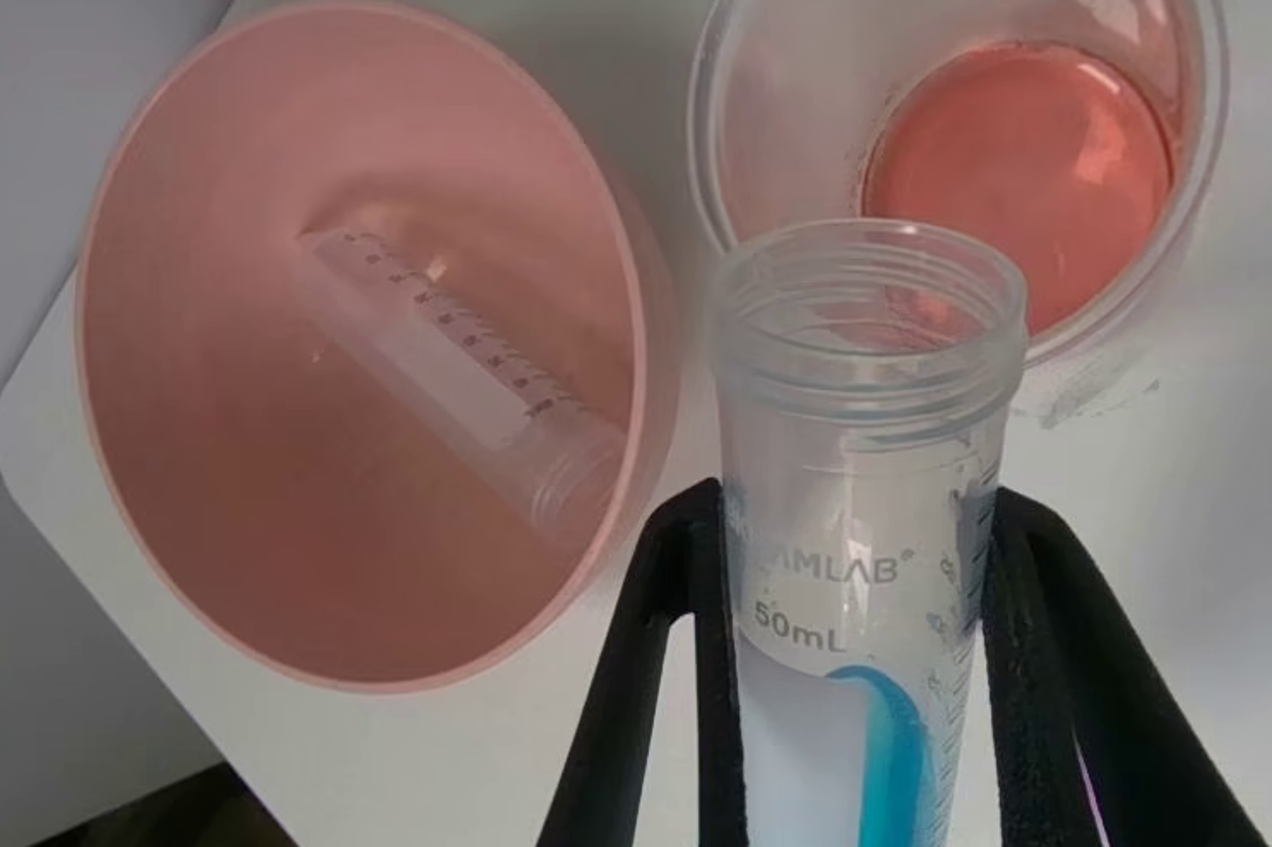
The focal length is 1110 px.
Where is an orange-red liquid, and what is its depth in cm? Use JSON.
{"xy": [1022, 151], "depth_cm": 26.0}
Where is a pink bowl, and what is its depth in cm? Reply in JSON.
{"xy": [344, 112], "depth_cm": 26.3}
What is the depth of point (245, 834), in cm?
137.9
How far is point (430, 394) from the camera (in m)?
0.266
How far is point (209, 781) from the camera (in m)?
1.318
